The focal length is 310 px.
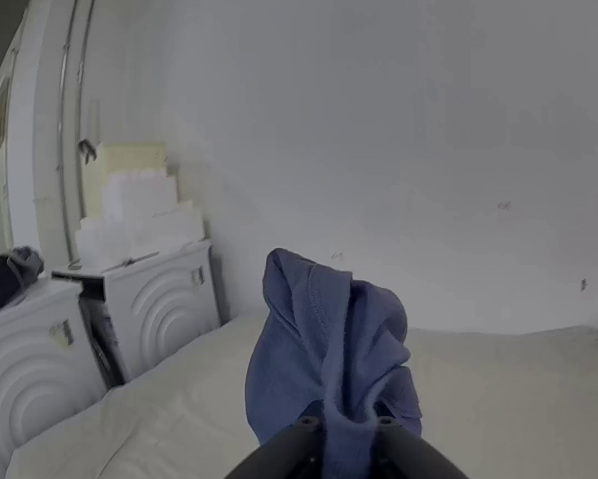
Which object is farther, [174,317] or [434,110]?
[174,317]

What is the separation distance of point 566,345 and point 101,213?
73.72 inches

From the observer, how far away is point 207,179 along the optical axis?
152.8 centimetres

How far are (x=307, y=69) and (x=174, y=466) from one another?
138.5 cm

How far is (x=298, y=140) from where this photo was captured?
126.4 centimetres

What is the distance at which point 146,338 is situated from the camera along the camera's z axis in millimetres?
1079

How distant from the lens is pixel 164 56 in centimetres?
157.1

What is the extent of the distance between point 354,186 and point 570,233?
0.833m

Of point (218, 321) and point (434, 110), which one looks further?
point (218, 321)

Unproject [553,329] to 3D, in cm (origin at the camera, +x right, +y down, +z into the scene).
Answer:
(94.4, 32.4, 87.1)

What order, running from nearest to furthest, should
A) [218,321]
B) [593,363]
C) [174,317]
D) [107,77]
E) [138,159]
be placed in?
[593,363]
[174,317]
[138,159]
[218,321]
[107,77]

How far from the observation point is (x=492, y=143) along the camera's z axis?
35.93 inches

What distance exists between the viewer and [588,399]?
475 mm

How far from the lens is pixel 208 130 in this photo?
1481 mm

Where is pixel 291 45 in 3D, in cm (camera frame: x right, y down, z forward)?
(-5.9, -83.5, 120.4)

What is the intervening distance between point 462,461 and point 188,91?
185.1cm

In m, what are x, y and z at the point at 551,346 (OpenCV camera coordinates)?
(0.821, 0.342, 0.756)

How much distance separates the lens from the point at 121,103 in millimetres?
1781

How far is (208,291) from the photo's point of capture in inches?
55.62

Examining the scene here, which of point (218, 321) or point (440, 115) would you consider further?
point (218, 321)

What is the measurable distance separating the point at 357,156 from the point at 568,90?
2.758 ft

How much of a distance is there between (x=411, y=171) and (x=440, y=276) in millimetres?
405

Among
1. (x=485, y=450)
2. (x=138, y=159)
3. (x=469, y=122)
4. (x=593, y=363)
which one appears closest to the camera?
(x=485, y=450)
